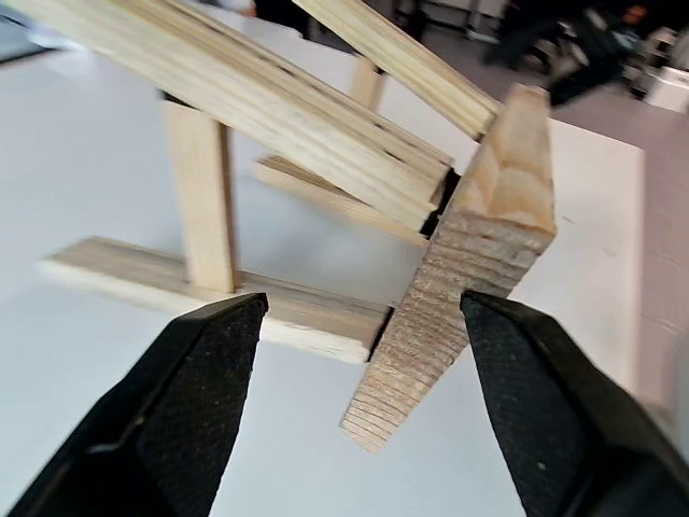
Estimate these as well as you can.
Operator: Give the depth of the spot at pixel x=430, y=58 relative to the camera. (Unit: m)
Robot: 0.23
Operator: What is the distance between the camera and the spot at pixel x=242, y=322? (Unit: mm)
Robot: 86
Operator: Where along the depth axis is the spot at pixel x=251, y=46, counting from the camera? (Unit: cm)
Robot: 13
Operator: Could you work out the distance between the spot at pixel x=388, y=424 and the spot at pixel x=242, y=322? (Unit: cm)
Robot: 9
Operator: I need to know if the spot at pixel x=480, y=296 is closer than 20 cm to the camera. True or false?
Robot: True
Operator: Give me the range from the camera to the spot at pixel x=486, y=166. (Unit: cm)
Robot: 10
